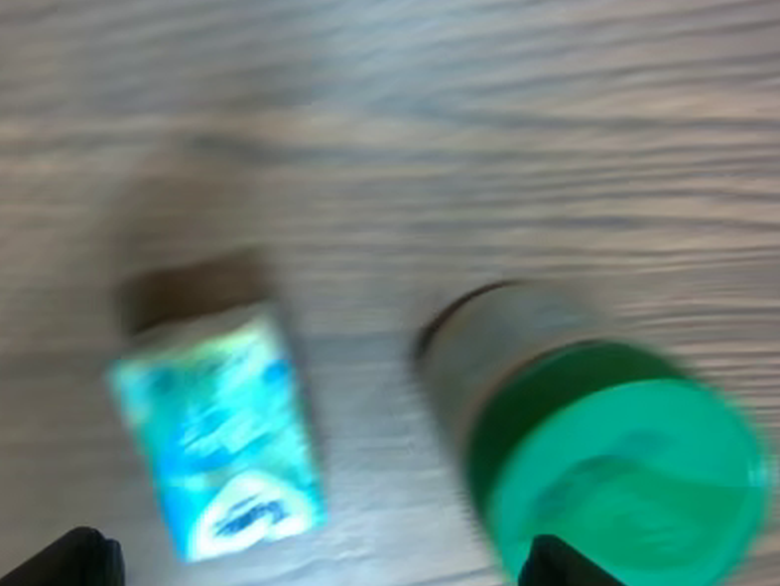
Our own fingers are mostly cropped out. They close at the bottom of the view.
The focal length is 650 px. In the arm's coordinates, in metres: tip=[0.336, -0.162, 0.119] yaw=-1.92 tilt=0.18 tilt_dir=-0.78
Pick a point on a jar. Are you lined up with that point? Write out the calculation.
Jar: at (610, 477)
Where the gripper would land: (285, 349)
Error right in the picture ~ 0.070 m
Error up in the picture ~ -0.011 m
Picture right, in the arm's axes = (cos(yaw), sin(yaw)) = (cos(-1.92), sin(-1.92)) = (-0.342, -0.940)
Picture up, in the arm's axes = (-sin(yaw), cos(yaw)) = (0.940, -0.342)
Move = error right * picture right + error up * picture up = 0.070 * (-0.342, -0.940) + (-0.011) * (0.940, -0.342) = (-0.034, -0.062) m
Goal = tip + move = (0.336, -0.162) + (-0.034, -0.062) = (0.302, -0.224) m
Length of the move = sqrt((-0.034)**2 + (-0.062)**2) = 0.071 m
Lined up (within 0.02 m)? 0.071 >= 0.02, so no
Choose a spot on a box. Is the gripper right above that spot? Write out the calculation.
Box: at (217, 436)
Where the gripper would land: (285, 349)
Error right in the picture ~ -0.021 m
Error up in the picture ~ -0.025 m
Picture right, in the arm's axes = (cos(yaw), sin(yaw)) = (cos(-1.92), sin(-1.92)) = (-0.342, -0.940)
Picture up, in the arm's axes = (-sin(yaw), cos(yaw)) = (0.940, -0.342)
Move = error right * picture right + error up * picture up = -0.021 * (-0.342, -0.940) + (-0.025) * (0.940, -0.342) = (-0.016, 0.028) m
Goal = tip + move = (0.336, -0.162) + (-0.016, 0.028) = (0.320, -0.134) m
Length of the move = sqrt((-0.016)**2 + 0.028**2) = 0.032 m
Lined up (within 0.02 m)? 0.032 >= 0.02, so no
